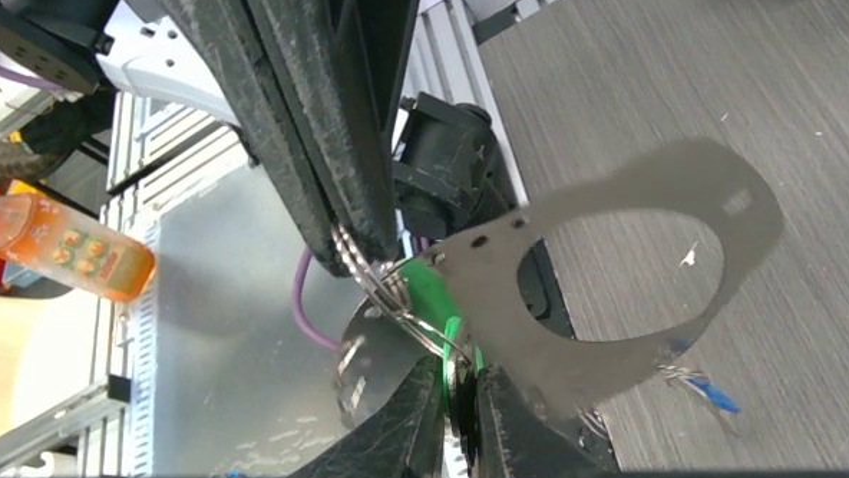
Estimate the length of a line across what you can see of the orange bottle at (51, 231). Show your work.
Real size ≈ 7.4 cm
Edge pixels: (35, 270), (63, 206)
Apparent size = √((63 − 35)² + (270 − 206)²) = 70 px
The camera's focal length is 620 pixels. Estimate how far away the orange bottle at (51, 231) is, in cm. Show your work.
Distance = focal length × real size ÷ apparent size = 620 × 7.4 ÷ 70 = 65.5 cm
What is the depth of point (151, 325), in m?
0.73
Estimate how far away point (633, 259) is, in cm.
47.9
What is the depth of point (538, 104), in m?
0.58
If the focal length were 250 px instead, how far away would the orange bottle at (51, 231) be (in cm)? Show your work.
Distance = focal length × real size ÷ apparent size = 250 × 7.4 ÷ 70 = 26.4 cm
